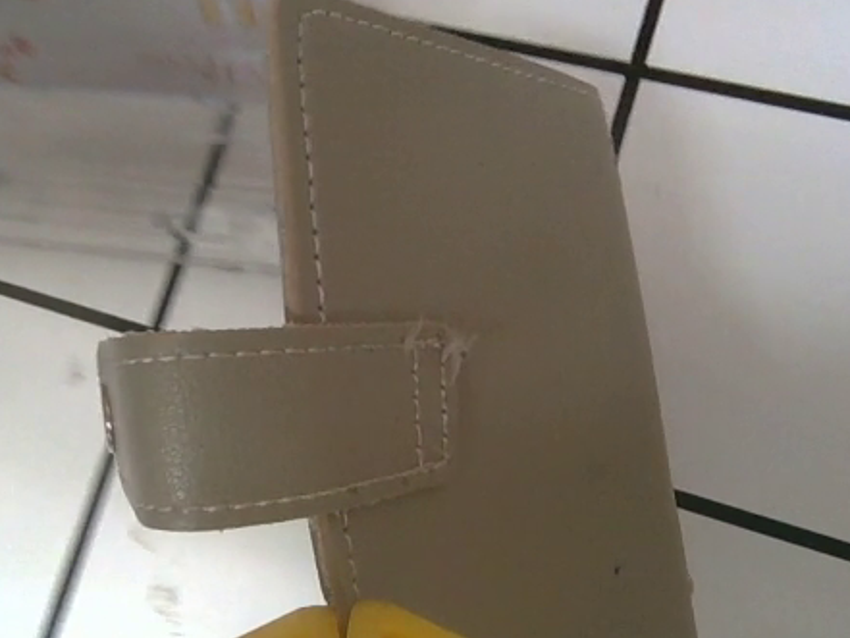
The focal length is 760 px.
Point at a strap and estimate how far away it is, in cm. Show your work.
Position in the image: (257, 426)
Opposite edges: (274, 329), (284, 519)
Span in the image = √((284 − 274)² + (519 − 329)²) = 190 px
Actual span ≈ 2.2 cm
Depth = focal length × actual span ÷ span in the image = 760 × 2.2 ÷ 190 = 8.8 cm
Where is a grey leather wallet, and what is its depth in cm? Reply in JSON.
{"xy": [450, 407], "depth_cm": 10.5}
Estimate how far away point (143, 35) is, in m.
0.17
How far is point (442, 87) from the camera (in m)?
0.12
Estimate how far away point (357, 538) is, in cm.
9.6
